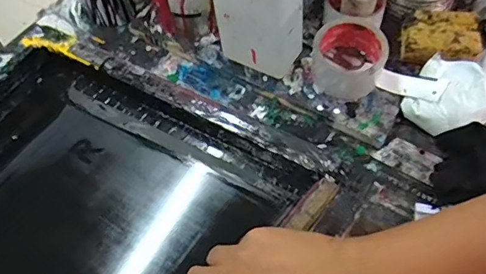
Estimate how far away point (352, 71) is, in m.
0.562
